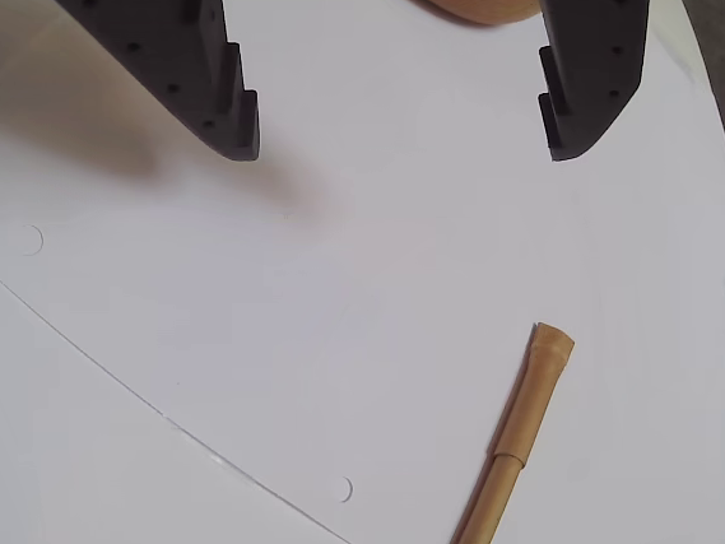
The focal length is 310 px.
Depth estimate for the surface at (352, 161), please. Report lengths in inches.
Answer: 7.4 in
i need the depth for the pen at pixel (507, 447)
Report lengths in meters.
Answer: 0.196 m
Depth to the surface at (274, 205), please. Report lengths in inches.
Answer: 6.4 in
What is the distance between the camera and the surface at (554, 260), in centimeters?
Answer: 24.8 cm
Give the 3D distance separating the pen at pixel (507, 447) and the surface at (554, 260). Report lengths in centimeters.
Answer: 13.9 cm
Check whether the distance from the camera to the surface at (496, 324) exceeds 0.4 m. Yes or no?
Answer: no
